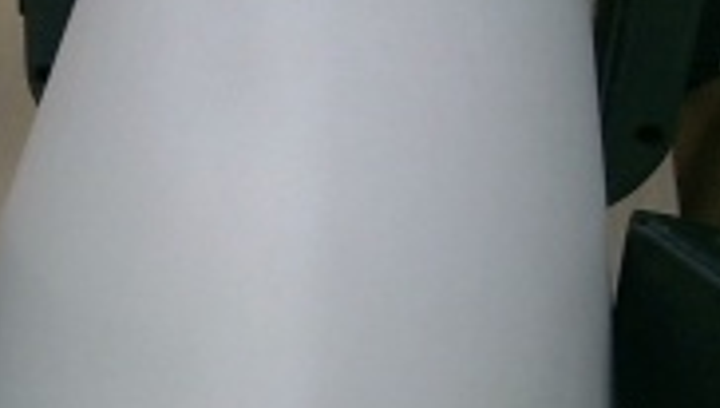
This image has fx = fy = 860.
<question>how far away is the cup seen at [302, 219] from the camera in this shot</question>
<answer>about 75mm</answer>
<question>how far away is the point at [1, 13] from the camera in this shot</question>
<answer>about 229mm</answer>
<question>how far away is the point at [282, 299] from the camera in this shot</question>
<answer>about 73mm</answer>
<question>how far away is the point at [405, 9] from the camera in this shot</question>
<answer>about 85mm</answer>
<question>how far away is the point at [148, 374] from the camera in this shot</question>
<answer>about 70mm</answer>
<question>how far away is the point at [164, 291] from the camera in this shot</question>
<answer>about 73mm</answer>
